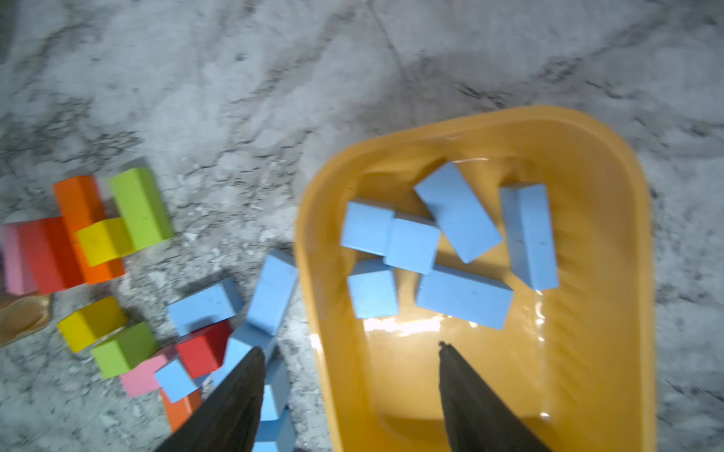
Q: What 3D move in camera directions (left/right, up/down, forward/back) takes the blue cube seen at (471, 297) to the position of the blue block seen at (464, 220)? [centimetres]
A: Left by 0.8 cm, up by 4.9 cm, back by 0.6 cm.
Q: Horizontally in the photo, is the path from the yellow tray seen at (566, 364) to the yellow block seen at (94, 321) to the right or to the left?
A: Left.
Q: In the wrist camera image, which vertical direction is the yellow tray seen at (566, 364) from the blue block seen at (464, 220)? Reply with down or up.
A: Down.
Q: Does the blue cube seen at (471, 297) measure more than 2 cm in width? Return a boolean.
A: True
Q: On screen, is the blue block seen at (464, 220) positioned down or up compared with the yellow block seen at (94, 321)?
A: Up.
